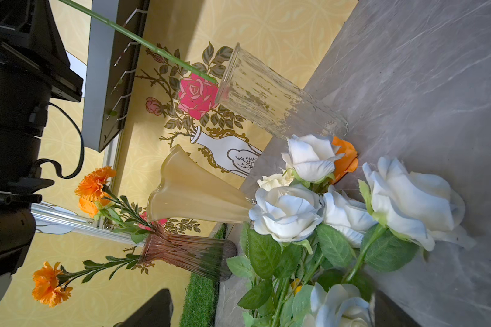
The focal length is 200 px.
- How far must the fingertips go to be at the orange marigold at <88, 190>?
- 0.435 meters
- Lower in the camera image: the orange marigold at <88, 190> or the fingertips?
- the fingertips
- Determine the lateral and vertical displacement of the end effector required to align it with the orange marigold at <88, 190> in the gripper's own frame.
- 0.331 meters to the left, 0.092 meters down
